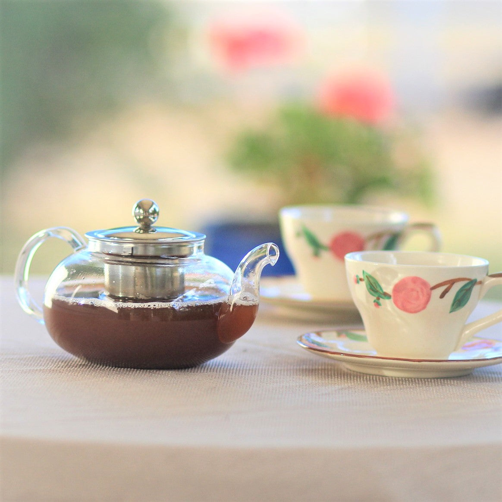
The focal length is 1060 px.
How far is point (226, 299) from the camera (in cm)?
71.5
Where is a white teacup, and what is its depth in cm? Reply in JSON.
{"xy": [339, 239], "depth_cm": 91.6}
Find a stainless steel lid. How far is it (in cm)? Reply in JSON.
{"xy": [145, 236], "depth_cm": 69.5}
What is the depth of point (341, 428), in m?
0.608
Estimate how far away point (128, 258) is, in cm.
69.7
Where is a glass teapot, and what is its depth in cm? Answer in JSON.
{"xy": [143, 295], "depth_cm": 69.5}
